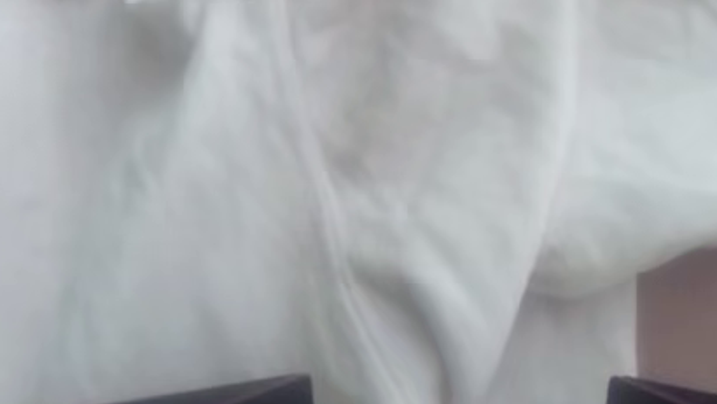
1. So how far away from us is the point at [586, 203] in this picture in m? Just the number.
0.121
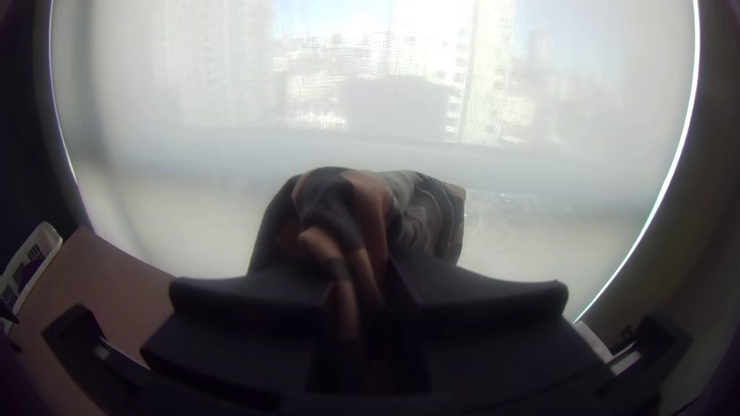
2. So how far away from us is the point at [287, 105] in this picture in m? Just the number.
0.343
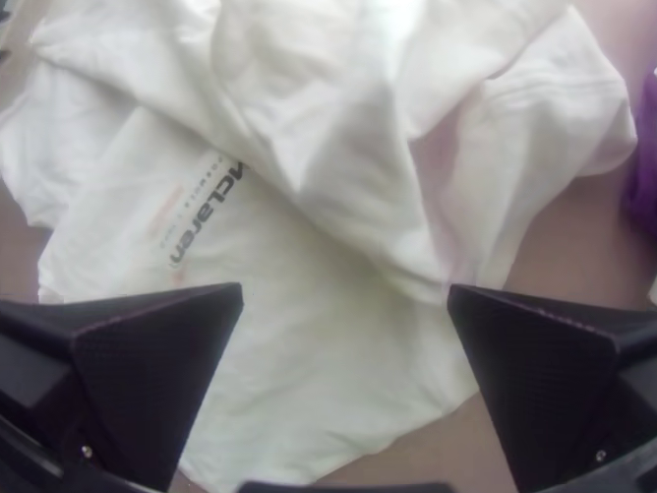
3. So how far away from us is the point at [332, 330] in this picture in m? Just the number.
0.177
